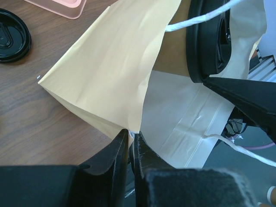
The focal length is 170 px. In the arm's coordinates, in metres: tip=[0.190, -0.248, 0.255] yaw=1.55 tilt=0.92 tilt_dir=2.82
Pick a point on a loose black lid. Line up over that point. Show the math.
Loose black lid: at (11, 34)
Where the gripper would land: (95, 117)
Error right in the image ~ -0.152 m
Error up in the image ~ 0.152 m
Image right, in the arm's axes = (cos(yaw), sin(yaw)) = (cos(1.55), sin(1.55)) = (0.021, 1.000)
Image up, in the arm's axes = (-sin(yaw), cos(yaw)) = (-1.000, 0.021)
Move = error right * image right + error up * image up = -0.152 * (0.021, 1.000) + 0.152 * (-1.000, 0.021) = (-0.155, -0.149) m
Goal = tip + move = (0.190, -0.248) + (-0.155, -0.149) = (0.035, -0.397) m
Length of the move = sqrt((-0.155)**2 + (-0.149)**2) = 0.215 m
Lined up before the move (within 0.02 m)? 0.215 >= 0.02, so no
